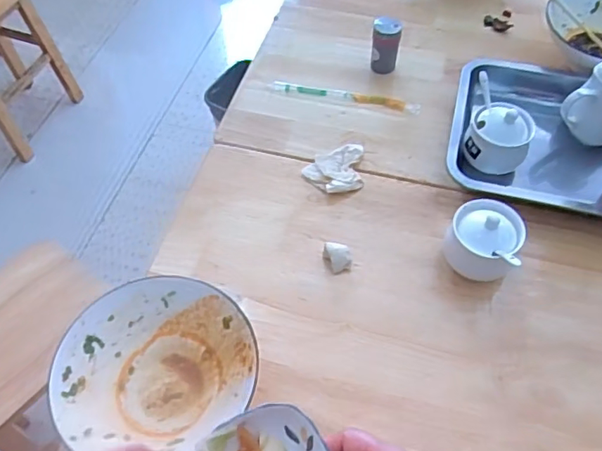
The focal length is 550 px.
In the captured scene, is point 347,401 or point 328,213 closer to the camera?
point 347,401

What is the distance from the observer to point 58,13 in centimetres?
238.5

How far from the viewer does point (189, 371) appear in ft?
1.983

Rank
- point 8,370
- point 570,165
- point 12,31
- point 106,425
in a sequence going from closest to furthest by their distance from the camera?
1. point 106,425
2. point 570,165
3. point 8,370
4. point 12,31

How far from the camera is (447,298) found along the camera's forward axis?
66.7 centimetres

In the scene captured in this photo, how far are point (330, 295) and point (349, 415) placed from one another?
14.9cm

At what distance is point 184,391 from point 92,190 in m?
1.317

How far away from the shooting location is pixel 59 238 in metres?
1.672

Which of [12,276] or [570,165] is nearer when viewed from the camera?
[570,165]

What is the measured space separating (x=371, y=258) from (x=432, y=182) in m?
0.154

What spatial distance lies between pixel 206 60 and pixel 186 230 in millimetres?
1603

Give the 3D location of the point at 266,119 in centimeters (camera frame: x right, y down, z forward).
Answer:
(-5.2, -16.0, 82.6)

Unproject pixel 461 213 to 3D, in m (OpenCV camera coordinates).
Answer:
(0.193, -0.014, 0.656)

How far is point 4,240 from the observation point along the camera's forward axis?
5.493ft

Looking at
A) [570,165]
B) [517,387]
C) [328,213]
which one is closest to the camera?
[517,387]

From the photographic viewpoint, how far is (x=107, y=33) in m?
2.495

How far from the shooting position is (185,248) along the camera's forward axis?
71.2cm

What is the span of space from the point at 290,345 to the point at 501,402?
0.238 m

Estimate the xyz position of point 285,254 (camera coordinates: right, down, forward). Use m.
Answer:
(-0.020, 0.038, 0.707)

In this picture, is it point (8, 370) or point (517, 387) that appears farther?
point (8, 370)

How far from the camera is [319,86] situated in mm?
901

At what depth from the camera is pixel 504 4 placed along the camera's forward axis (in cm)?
102.8

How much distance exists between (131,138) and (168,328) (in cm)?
143.4
